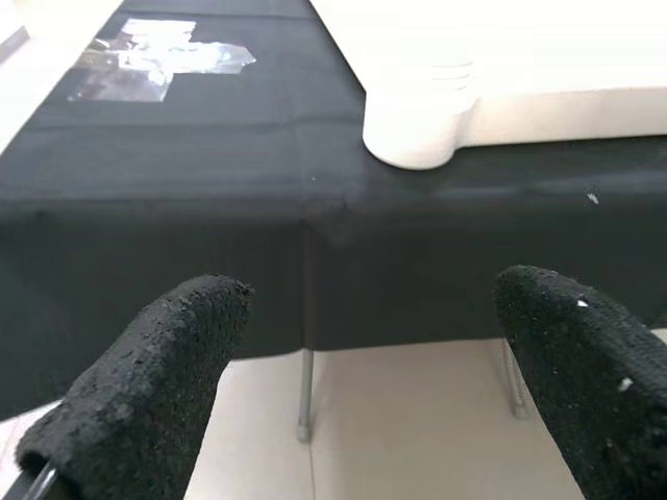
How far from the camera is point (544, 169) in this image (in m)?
0.235

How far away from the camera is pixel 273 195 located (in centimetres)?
20.8

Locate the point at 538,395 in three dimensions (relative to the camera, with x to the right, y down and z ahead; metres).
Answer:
(0.040, 0.029, 0.084)

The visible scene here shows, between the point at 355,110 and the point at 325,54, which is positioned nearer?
the point at 355,110

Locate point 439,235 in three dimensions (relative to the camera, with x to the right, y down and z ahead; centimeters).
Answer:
(5.4, -0.7, 22.2)

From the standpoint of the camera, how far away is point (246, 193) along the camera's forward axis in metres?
0.207

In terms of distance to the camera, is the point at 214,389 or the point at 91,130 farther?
the point at 91,130

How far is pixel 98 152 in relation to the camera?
0.224 metres

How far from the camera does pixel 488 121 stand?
0.236 metres

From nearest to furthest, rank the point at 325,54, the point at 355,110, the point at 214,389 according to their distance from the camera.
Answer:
the point at 214,389 → the point at 355,110 → the point at 325,54

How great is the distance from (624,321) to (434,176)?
0.165m

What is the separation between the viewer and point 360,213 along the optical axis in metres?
0.210

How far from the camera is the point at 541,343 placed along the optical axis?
82 millimetres

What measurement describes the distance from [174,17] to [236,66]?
0.396ft

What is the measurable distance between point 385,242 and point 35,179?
0.175 meters

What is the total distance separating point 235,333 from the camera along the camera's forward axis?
0.096m

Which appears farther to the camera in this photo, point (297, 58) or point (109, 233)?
point (297, 58)

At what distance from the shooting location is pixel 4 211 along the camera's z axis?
7.44 inches

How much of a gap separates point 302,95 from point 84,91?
141mm

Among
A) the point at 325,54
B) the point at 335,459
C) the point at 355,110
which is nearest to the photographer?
the point at 355,110

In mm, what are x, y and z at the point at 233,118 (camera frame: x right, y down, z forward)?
(-63, -80, 257)

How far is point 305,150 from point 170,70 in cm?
14.1

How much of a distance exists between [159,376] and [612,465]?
6.9 centimetres
